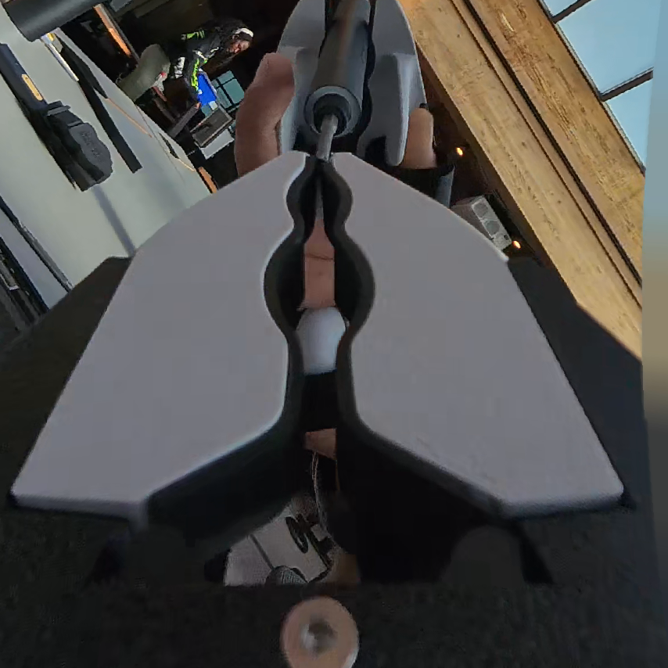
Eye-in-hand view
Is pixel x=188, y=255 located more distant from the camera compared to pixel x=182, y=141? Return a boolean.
False
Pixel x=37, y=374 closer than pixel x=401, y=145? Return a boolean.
True
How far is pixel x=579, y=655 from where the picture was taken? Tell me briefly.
5.5 centimeters.
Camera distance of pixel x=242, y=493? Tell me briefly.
7.4 centimeters, roughly.
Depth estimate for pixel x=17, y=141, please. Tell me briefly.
That's 52.4 centimeters.
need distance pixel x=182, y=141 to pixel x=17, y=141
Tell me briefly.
Close to 440.8 centimeters.
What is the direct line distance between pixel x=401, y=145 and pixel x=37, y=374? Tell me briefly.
I'd say 18.2 centimeters.
